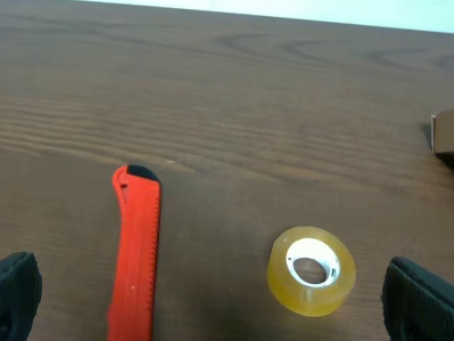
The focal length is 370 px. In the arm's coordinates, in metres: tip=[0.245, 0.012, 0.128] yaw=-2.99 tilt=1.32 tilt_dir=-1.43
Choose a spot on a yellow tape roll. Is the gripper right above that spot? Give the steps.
Yellow tape roll: pixel (313, 299)
Spot straight below the gripper: below the image
Error right in the image ~ 0.069 m
Error up in the image ~ 0.057 m
Image right, in the arm's axes = (cos(yaw), sin(yaw)) = (cos(-2.99), sin(-2.99)) = (-0.989, -0.151)
Image up, in the arm's axes = (-sin(yaw), cos(yaw)) = (0.151, -0.989)
Move = error right * image right + error up * image up = 0.069 * (-0.989, -0.151) + 0.057 * (0.151, -0.989) = (-0.060, -0.067) m
Goal = tip + move = (0.245, 0.012) + (-0.060, -0.067) = (0.185, -0.055) m
Length of the move = sqrt((-0.060)**2 + (-0.067)**2) = 0.090 m
Lined up (within 0.02 m)? 0.090 >= 0.02, so no
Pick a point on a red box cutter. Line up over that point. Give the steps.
Red box cutter: pixel (135, 183)
Spot straight below the gripper: below the image
Error right in the image ~ -0.051 m
Error up in the image ~ 0.144 m
Image right, in the arm's axes = (cos(yaw), sin(yaw)) = (cos(-2.99), sin(-2.99)) = (-0.989, -0.151)
Image up, in the arm's axes = (-sin(yaw), cos(yaw)) = (0.151, -0.989)
Move = error right * image right + error up * image up = -0.051 * (-0.989, -0.151) + 0.144 * (0.151, -0.989) = (0.072, -0.135) m
Goal = tip + move = (0.245, 0.012) + (0.072, -0.135) = (0.317, -0.123) m
Length of the move = sqrt(0.072**2 + (-0.135)**2) = 0.153 m
Lined up to begin with (within 0.02 m)? 0.153 >= 0.02, so no
